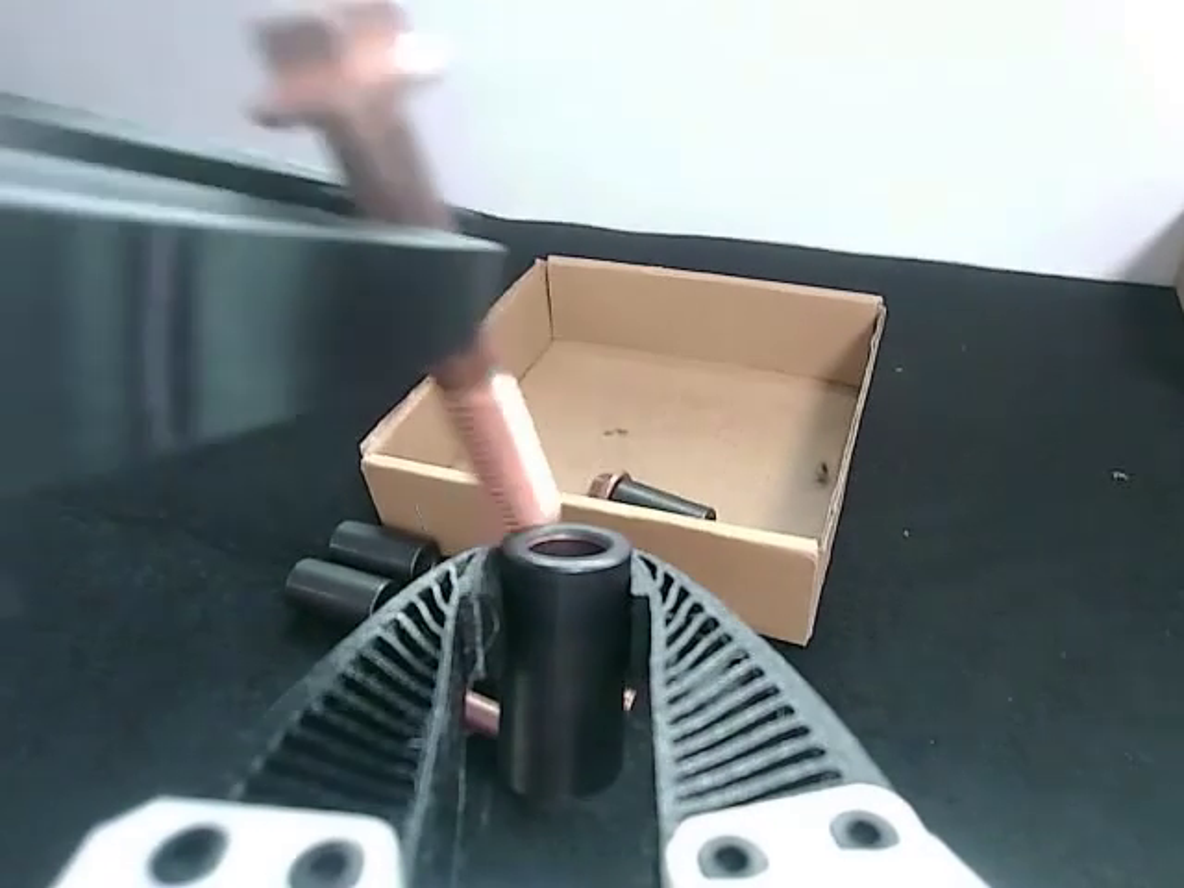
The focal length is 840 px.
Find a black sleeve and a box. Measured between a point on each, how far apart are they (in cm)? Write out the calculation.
Black sleeve: at (565, 648), depth ≈ 11.8 cm
Box: at (777, 557), depth ≈ 24.8 cm
Gap in the image plane ≈ 6.0 cm
Depth gap = 24.8 - 11.8 = 13.0 cm
Straight-line distance = sqrt(gap in the image plane^2 + depth gap^2) = sqrt(6.0^2 + 13.0^2) = 14.3 cm
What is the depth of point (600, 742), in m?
0.124
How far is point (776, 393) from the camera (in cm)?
38.0
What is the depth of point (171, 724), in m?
0.268
